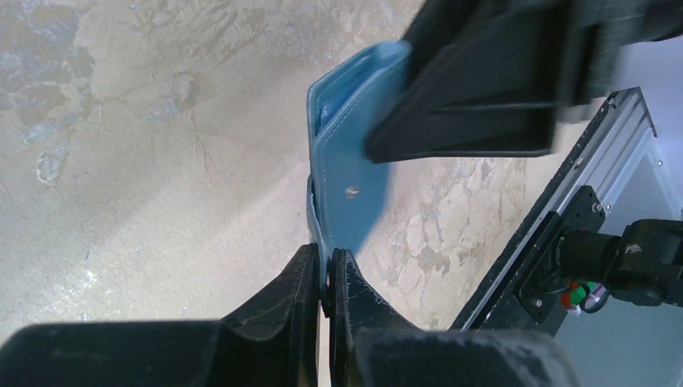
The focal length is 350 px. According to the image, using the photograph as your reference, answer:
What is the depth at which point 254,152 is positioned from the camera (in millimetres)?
284

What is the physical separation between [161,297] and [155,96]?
14.9cm

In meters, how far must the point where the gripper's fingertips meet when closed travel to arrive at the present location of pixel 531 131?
0.103

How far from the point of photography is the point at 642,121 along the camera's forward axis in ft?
1.811

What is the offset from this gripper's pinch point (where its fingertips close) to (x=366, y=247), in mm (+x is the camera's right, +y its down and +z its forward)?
(26, 26, 190)

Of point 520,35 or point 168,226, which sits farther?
point 168,226

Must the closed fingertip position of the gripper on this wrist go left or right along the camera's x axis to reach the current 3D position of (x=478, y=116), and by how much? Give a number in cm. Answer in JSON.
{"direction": "right", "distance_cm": 6.5}

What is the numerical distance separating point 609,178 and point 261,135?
52.5cm

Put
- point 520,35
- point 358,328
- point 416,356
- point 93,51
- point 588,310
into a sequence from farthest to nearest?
1. point 588,310
2. point 93,51
3. point 520,35
4. point 358,328
5. point 416,356

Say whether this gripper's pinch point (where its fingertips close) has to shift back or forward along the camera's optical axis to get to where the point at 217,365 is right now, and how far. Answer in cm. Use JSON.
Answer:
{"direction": "back", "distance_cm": 11.5}

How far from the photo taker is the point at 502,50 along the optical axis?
13.0 centimetres

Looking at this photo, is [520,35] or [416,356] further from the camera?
[520,35]

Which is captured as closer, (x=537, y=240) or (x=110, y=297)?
(x=110, y=297)

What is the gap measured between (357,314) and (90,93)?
0.829ft

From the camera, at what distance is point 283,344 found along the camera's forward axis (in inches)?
2.04

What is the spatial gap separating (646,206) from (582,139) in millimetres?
208

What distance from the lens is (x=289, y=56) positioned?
0.958 ft

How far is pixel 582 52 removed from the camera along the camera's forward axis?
0.421 feet

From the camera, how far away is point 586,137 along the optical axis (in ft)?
1.635

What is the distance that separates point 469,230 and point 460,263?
0.039 meters

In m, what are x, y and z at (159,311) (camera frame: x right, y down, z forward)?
(-0.141, 0.086, 0.258)

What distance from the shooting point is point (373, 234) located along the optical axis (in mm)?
340

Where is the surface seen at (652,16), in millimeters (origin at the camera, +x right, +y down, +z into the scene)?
(115, -68, 129)

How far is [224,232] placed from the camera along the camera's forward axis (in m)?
0.276

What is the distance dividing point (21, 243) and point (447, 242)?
0.363m

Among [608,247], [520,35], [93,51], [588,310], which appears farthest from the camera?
[588,310]

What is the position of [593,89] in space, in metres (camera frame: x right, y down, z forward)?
(0.096, -0.042, 0.133)
